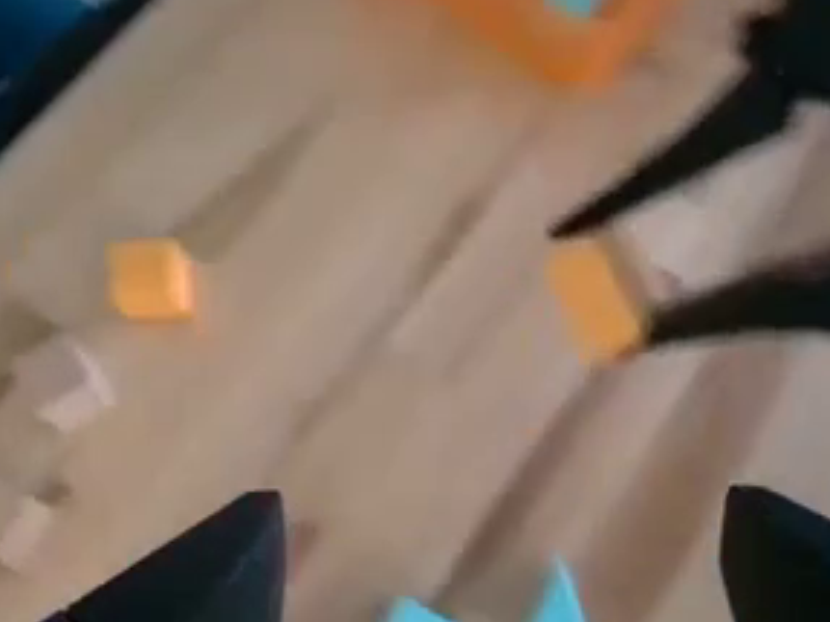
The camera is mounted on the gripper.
Is the left half of the image free of the orange block located at (x=151, y=264)? Format: JSON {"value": "no"}
Would turning the camera right reduce the error in centring the orange block located at (x=151, y=264)? Format: JSON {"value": "no"}
